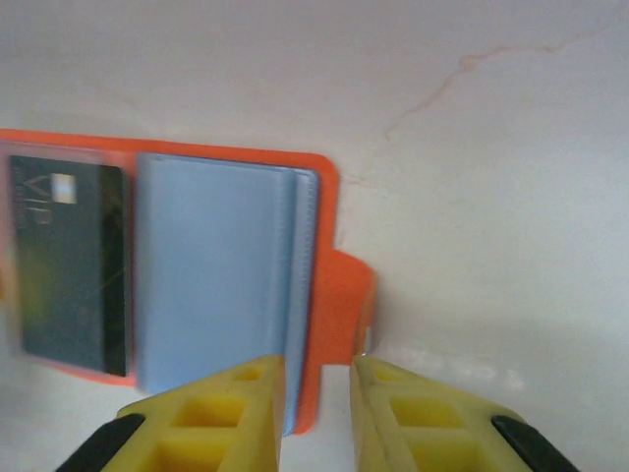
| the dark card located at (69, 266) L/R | Left. |
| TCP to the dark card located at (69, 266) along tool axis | 2.5 in. |
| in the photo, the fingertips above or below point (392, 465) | Above. |
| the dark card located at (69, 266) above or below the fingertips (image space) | Above. |
